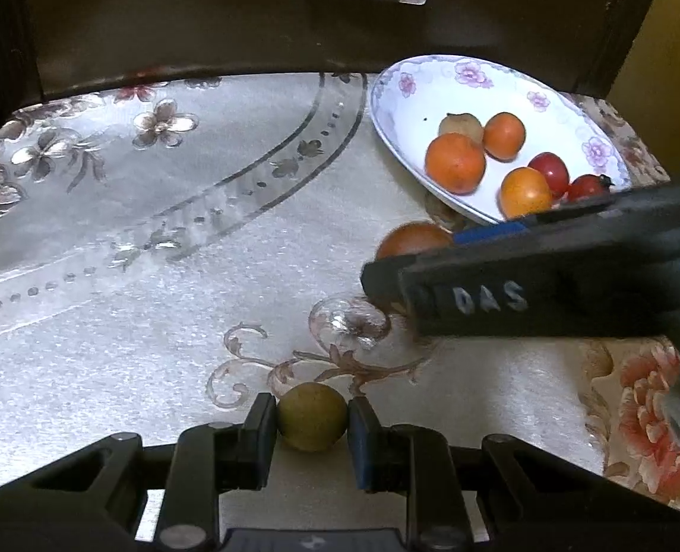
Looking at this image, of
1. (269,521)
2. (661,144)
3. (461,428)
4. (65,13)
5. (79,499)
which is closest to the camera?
(79,499)

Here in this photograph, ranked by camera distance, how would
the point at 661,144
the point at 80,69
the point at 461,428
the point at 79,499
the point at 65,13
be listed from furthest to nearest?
the point at 661,144, the point at 80,69, the point at 65,13, the point at 461,428, the point at 79,499

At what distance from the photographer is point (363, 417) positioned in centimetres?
12.4

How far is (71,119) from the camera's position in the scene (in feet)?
0.81

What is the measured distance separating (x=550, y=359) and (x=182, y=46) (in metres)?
0.30

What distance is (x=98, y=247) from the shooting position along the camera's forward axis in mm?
201

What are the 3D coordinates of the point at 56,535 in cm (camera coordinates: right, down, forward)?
(-4.4, 4.0, 4.9)

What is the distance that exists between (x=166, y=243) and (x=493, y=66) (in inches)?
10.73

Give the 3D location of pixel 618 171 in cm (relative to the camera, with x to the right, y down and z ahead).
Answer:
(19.4, -7.5, 25.7)

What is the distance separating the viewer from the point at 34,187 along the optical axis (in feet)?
0.70

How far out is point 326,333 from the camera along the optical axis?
0.20 m

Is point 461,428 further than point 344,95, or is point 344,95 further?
point 344,95

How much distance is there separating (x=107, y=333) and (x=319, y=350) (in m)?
0.10

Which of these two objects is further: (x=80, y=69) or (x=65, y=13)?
(x=80, y=69)

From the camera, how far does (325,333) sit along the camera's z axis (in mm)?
196

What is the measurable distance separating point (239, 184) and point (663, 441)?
0.917ft

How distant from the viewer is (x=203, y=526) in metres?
0.06

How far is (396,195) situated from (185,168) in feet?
0.40

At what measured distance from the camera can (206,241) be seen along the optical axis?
0.21 metres

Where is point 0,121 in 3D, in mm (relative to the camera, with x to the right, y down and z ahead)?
(-247, -120, 241)

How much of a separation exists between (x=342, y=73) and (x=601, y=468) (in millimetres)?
301

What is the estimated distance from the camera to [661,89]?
2.143 ft

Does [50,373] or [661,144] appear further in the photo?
[661,144]
